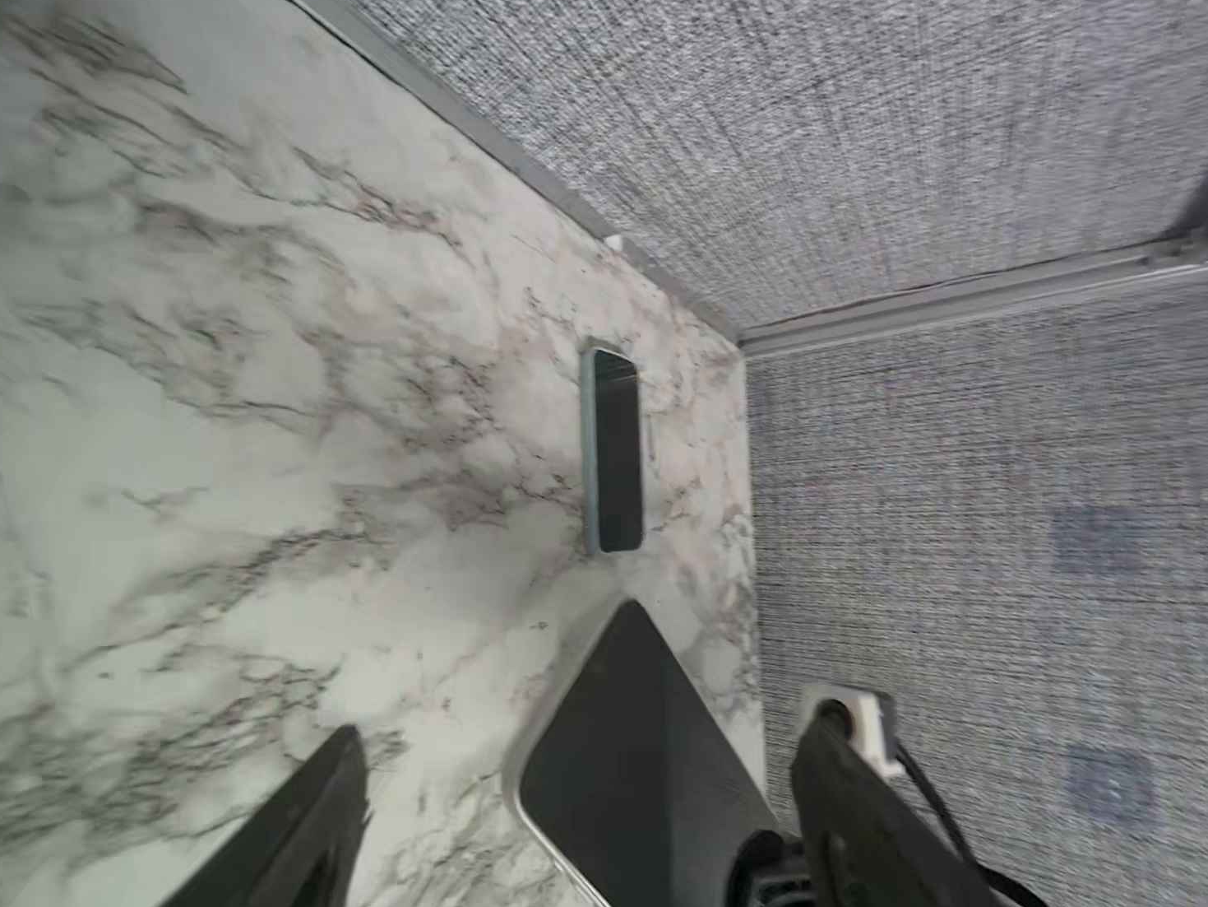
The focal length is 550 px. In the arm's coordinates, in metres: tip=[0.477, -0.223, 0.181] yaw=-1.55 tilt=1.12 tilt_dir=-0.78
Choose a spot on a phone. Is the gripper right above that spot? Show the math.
Phone: at (613, 420)
Where the gripper would land: (149, 666)
Offset right in the image ≈ 0.284 m
Offset up in the image ≈ 0.135 m
Image right, in the arm's axes = (cos(yaw), sin(yaw)) = (cos(-1.55), sin(-1.55)) = (0.021, -1.000)
Image up, in the arm's axes = (-sin(yaw), cos(yaw)) = (1.000, 0.021)
Move = offset right × image right + offset up × image up = 0.284 × (0.021, -1.000) + 0.135 × (1.000, 0.021) = (0.141, -0.281) m
Target = tip + move = (0.477, -0.223) + (0.141, -0.281) = (0.618, -0.504) m
Length of the move = √(0.141² + (-0.281)²) = 0.314 m
Lined up (within 0.02 m)? 0.314 ≥ 0.02, so no
